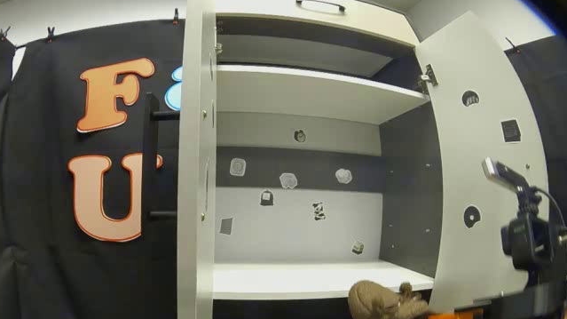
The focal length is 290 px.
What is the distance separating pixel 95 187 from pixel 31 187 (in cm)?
28.5

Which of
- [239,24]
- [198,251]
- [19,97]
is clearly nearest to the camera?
[198,251]

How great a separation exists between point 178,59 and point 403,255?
1.067 metres

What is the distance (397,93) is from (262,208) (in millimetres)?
503

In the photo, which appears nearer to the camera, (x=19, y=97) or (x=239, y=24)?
(x=239, y=24)

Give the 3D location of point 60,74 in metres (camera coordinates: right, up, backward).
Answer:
(-0.868, 0.487, -0.889)

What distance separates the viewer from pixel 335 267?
2.154 feet

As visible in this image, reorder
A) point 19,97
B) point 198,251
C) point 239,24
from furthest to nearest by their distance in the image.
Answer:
1. point 19,97
2. point 239,24
3. point 198,251

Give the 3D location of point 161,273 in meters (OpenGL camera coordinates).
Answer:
(-0.392, -0.417, -0.790)

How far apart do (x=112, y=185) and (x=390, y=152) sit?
0.900 meters

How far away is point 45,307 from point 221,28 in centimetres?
116.1

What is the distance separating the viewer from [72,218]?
75.9cm

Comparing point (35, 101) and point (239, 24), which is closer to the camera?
point (239, 24)

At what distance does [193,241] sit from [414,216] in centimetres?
63.1

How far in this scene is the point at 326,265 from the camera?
0.685 m

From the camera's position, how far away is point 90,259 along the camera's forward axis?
2.425ft

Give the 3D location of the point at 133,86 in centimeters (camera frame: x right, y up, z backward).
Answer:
(-52.6, 34.1, -93.5)

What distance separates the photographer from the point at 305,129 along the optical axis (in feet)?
2.808

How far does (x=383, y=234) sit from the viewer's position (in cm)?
79.3

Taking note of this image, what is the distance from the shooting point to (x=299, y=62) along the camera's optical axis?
861 millimetres

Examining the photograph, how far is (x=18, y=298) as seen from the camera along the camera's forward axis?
555mm

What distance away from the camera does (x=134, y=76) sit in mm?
947
